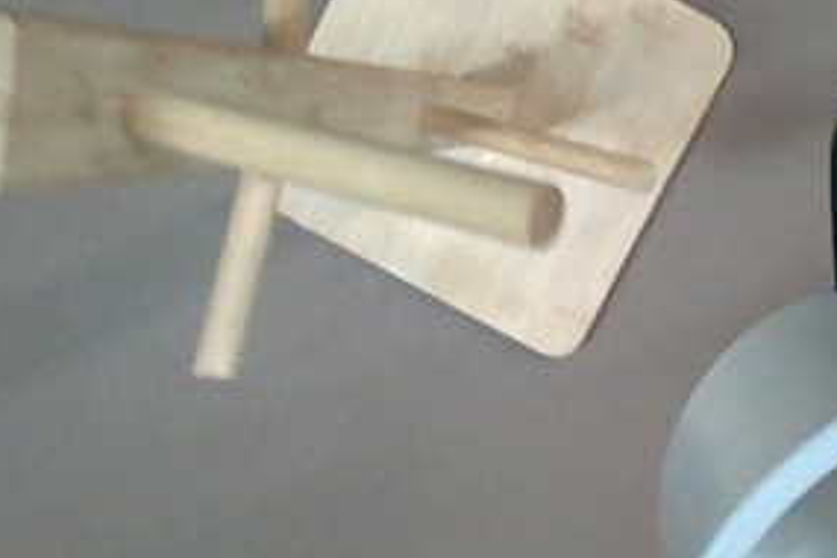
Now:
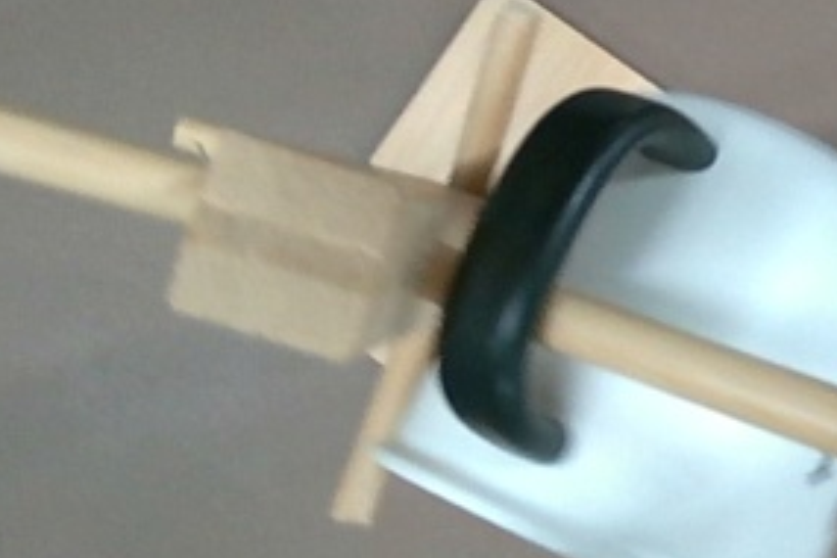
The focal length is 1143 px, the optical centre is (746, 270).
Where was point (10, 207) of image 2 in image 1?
out of view
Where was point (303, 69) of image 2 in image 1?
out of view
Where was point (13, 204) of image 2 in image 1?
out of view
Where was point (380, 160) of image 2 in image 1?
[314, 48]
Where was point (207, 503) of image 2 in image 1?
[206, 394]
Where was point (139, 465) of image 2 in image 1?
[139, 365]
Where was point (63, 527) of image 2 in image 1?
[81, 427]
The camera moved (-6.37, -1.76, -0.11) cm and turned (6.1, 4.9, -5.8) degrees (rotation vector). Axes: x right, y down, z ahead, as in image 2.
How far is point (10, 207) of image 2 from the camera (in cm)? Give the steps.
Match in image 1: out of view, so can't triangulate
Estimated depth ≈ 47.6 cm
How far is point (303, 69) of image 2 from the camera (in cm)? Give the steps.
Match in image 1: out of view, so can't triangulate
Estimated depth ≈ 48.2 cm
